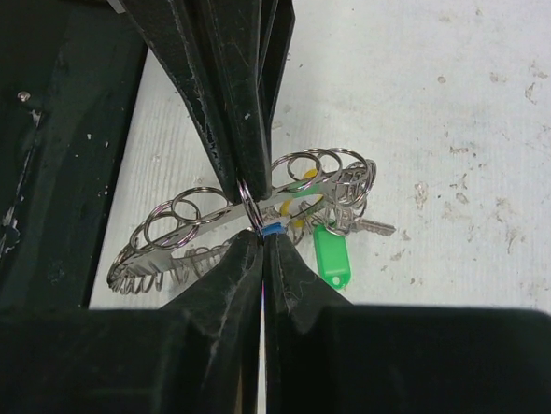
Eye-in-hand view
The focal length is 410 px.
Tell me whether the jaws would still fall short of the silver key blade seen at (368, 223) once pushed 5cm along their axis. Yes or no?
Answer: Yes.
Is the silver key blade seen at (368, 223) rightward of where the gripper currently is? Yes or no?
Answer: Yes.
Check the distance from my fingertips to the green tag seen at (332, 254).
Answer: Around 14.9cm, I'd say.
